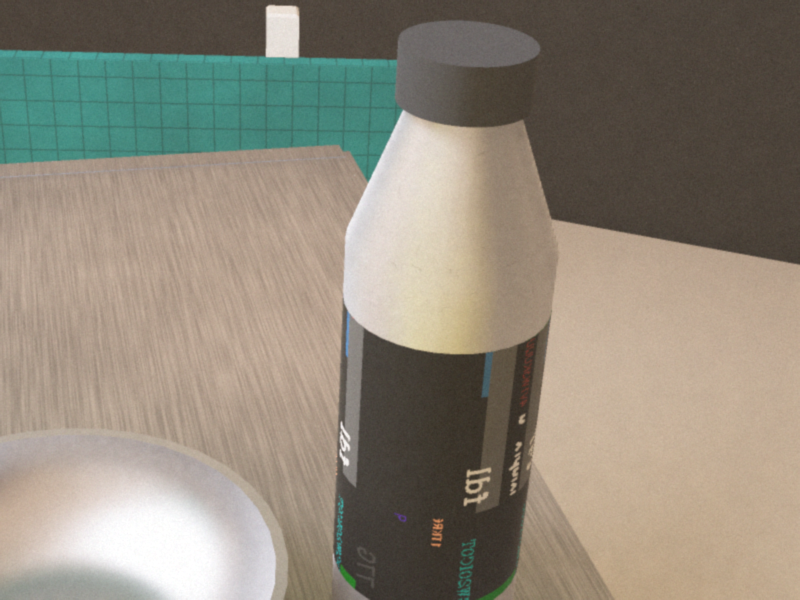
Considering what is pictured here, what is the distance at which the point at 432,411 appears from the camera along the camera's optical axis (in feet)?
0.95

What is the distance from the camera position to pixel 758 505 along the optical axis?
2.56 meters

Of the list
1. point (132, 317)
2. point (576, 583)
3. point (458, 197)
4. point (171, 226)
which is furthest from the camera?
point (171, 226)

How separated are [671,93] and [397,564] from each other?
3200mm

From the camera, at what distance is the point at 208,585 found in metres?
0.33

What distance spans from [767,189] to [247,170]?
9.947 feet

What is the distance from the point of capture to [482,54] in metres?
0.27

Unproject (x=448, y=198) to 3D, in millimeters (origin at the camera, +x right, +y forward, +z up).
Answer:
(10, 270, 21)

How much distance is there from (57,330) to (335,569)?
0.550 feet

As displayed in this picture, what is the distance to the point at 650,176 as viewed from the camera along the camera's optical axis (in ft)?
11.47

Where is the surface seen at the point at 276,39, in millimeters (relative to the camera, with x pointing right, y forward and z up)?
(-190, 1980, 402)

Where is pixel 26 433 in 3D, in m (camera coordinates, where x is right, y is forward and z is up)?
(-0.101, 0.348, -0.036)

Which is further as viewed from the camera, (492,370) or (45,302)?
(45,302)

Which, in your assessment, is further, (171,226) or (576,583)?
(171,226)

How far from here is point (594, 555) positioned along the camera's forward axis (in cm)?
240.5

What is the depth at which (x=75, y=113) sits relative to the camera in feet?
3.77

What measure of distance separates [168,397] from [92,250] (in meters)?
0.11

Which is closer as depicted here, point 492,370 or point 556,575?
point 492,370

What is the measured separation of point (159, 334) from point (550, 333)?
105.61 inches

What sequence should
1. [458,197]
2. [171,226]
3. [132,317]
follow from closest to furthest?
[458,197] < [132,317] < [171,226]

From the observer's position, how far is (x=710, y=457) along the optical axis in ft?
8.84

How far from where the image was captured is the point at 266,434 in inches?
15.98

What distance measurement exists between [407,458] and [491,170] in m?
0.07
